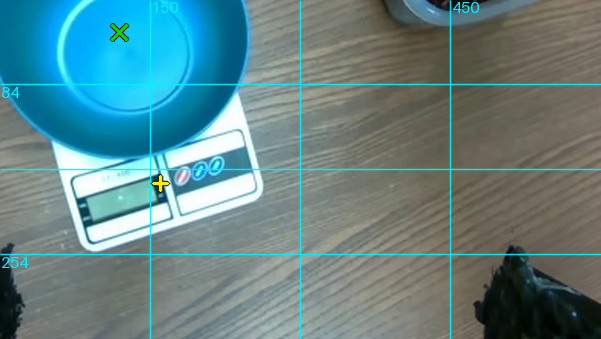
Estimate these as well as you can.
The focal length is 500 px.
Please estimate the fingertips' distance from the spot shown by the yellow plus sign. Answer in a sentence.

The gap is 31.9 cm.

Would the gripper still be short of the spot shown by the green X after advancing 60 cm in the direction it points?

No.

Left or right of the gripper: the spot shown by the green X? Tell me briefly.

Left, that's it.

